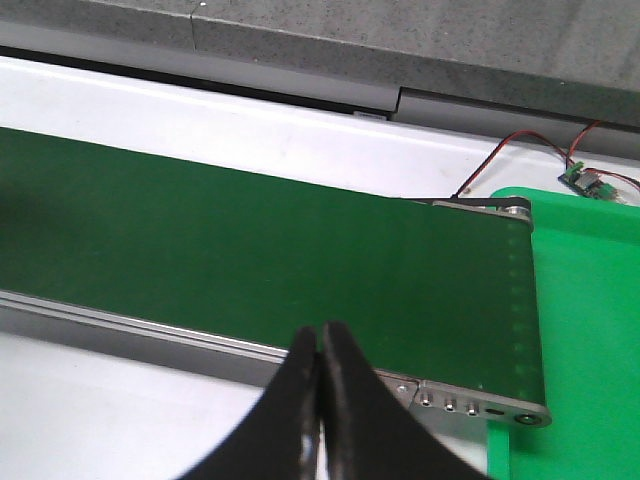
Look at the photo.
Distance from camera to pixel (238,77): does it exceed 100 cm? No
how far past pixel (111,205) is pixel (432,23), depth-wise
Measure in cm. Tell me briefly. Subtracting the depth of pixel (111,205) from that of pixel (432,23) gives 15.2 cm.
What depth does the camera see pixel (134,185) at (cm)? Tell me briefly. The depth of pixel (134,185) is 39.1 cm.
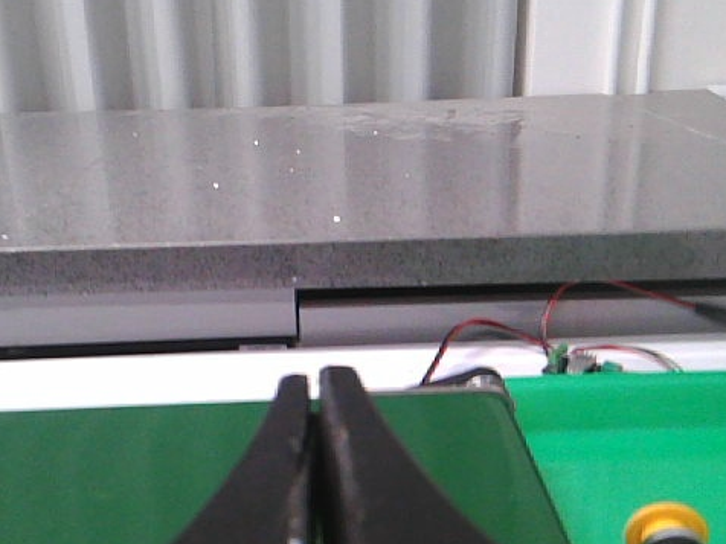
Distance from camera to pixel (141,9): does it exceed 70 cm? Yes
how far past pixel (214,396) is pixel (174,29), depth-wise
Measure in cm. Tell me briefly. Subtracting the depth of pixel (214,396) from that of pixel (174,29) gives 57.2 cm.
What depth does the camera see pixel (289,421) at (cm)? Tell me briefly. The depth of pixel (289,421) is 9.5 cm.
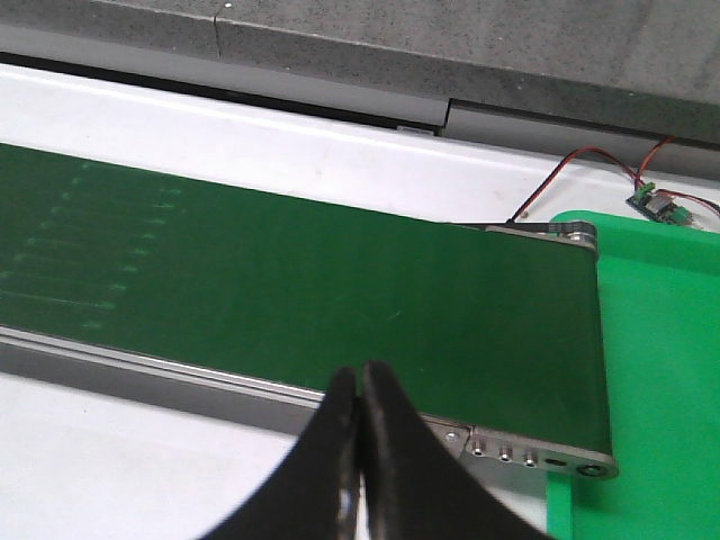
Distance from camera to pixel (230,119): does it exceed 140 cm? No
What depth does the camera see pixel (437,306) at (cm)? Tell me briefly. The depth of pixel (437,306) is 35.5 cm.
